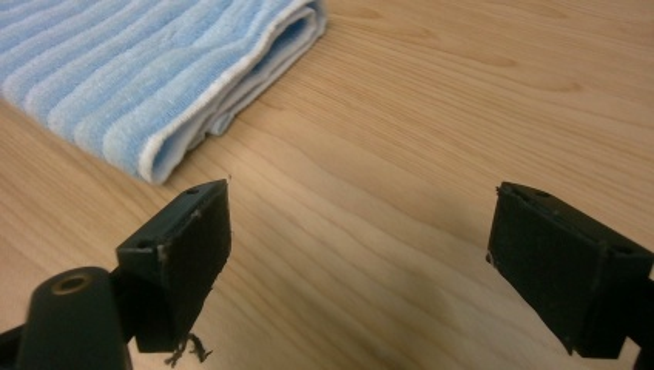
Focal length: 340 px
Which is the closer of the two, the spot at 643,110 or the spot at 514,269?

the spot at 514,269

What is the distance between the camera and the spot at 205,292 in cm?

Approximately 8.2 cm.

How much farther into the scene does the spot at 204,80 lie than the spot at 471,253 in cm?

I'd say 2.4 cm.

What's the depth of the spot at 300,250 in this frame in cm?

13.2 cm or so.

Please tell me the depth of the spot at 472,63 as seen from the camera. Give it in cm.

18.3 cm from the camera.

how far apart the spot at 514,269 and the spot at 643,110
Give it in cm.

Estimated: 14.4 cm.

The spot at 472,63 from the spot at 205,292, distance in cm?

About 17.6 cm.

